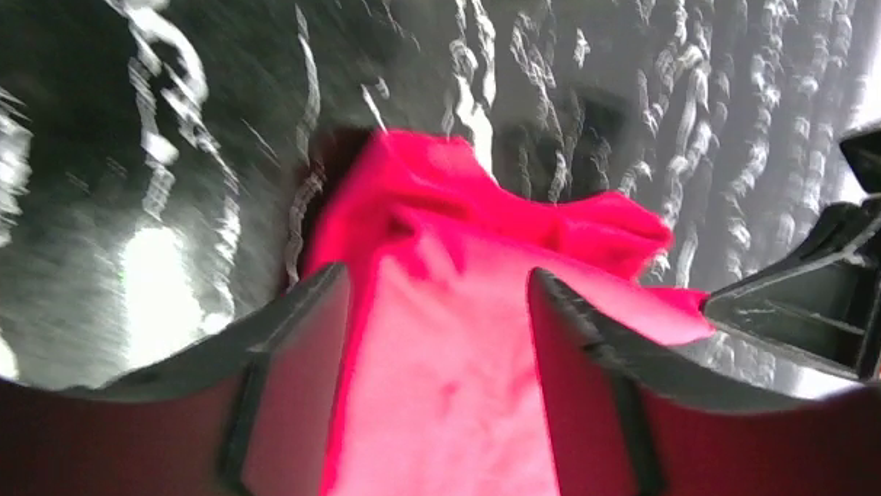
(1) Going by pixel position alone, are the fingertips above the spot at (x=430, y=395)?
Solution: Yes.
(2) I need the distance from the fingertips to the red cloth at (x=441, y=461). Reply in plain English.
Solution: The red cloth is 15.5 cm away.
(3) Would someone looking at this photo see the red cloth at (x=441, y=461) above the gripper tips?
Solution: No.
